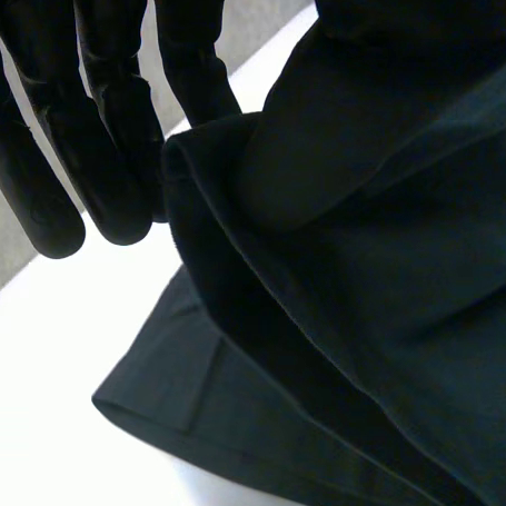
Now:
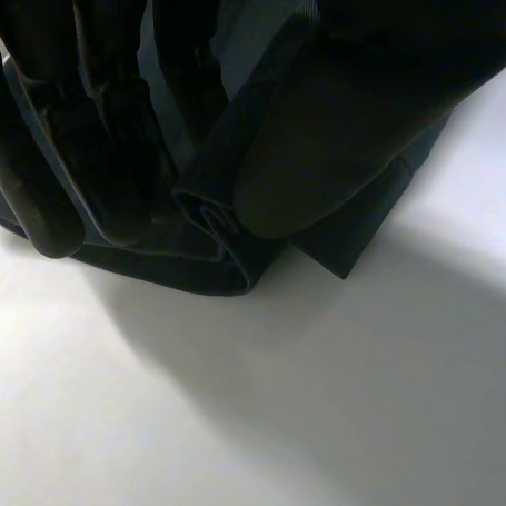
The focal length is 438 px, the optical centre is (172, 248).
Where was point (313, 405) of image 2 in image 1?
out of view
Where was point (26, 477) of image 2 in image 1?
out of view
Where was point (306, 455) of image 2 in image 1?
out of view
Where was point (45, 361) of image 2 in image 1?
out of view
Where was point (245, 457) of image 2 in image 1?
out of view
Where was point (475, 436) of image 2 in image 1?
out of view
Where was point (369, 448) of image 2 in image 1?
out of view
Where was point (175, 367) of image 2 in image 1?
out of view
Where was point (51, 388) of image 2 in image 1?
out of view
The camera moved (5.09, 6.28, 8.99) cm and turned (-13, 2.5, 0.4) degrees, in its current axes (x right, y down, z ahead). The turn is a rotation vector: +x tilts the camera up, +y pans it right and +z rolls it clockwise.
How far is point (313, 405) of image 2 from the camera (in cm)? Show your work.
Same point in image 1: out of view, so can't triangulate
Depth: about 18.9 cm
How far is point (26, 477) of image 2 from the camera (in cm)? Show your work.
Same point in image 1: out of view, so can't triangulate
Depth: about 22.6 cm
